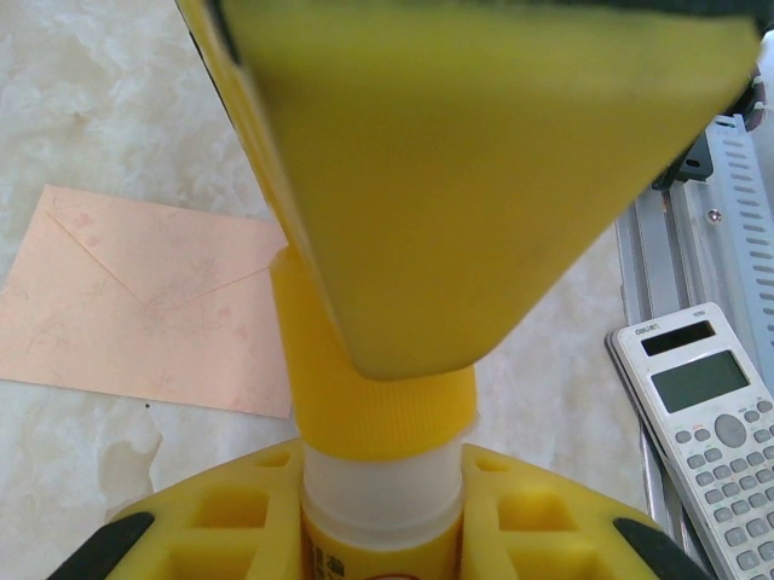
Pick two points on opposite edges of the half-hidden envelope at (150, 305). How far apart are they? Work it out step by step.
Physical span: about 11.0 cm
Endpoints: (138, 396), (165, 207)
Span in pixels = sqrt((165 - 138)^2 + (396 - 207)^2) = 191 px
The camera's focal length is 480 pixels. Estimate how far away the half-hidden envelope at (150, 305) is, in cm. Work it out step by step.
Distance = focal length * physical span / span in pixels = 480 * 11.0 / 191 = 27.6 cm
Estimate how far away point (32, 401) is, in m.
0.235
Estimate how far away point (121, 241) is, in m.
0.269
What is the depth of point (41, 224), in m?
0.266
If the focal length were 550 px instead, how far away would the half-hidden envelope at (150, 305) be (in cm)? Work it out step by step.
Distance = focal length * physical span / span in pixels = 550 * 11.0 / 191 = 31.7 cm
